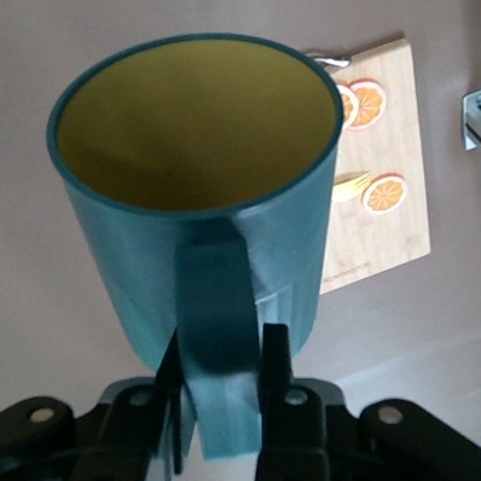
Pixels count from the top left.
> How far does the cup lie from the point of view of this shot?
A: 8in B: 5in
A
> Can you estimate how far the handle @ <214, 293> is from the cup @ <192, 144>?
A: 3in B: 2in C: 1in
A
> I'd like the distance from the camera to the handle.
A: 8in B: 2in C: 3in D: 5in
D
